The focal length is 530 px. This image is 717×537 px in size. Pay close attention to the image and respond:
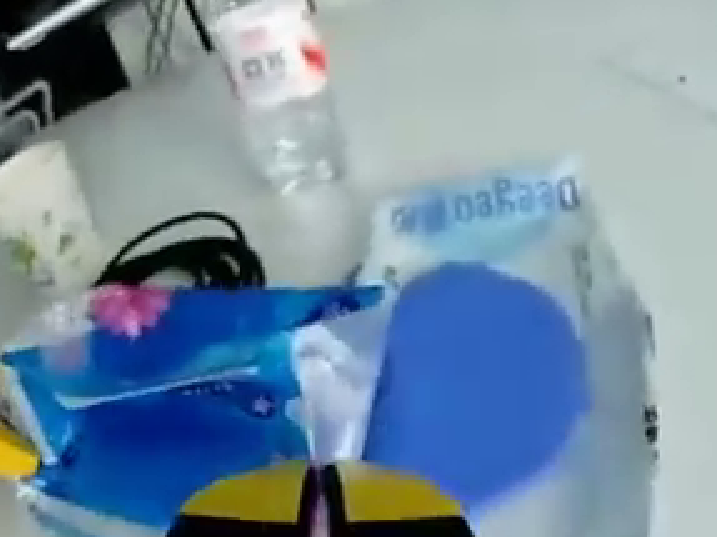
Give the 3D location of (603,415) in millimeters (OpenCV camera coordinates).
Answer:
(78, 47, 151)

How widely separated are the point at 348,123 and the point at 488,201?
177 mm

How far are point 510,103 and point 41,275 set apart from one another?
0.330 meters

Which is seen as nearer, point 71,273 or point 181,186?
point 71,273

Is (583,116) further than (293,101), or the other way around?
(583,116)

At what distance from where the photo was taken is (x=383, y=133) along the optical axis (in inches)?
13.94

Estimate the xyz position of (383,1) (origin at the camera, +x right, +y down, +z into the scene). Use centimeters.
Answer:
(4.0, -36.6, 66.2)

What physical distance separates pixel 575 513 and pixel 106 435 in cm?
14.8

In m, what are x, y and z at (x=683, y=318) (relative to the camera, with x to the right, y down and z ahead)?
(0.131, 0.022, 0.183)

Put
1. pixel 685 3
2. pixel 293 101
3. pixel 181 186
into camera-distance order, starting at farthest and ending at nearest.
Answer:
pixel 685 3
pixel 181 186
pixel 293 101

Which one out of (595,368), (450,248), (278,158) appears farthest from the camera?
(278,158)

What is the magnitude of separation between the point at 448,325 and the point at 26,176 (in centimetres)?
27.6

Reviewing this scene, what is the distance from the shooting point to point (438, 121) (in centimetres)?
35.1

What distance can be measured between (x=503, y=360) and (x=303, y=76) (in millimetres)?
178

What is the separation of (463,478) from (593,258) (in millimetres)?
102

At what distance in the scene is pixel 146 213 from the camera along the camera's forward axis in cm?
35.1

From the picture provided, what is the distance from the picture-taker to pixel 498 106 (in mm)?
347

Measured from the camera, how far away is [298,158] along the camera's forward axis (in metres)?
0.300

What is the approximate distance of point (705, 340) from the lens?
17.2 cm

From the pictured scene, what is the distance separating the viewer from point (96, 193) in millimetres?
405

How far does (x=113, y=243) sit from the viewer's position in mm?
330

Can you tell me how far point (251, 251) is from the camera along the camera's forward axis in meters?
0.263

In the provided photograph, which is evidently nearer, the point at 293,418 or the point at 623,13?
the point at 293,418
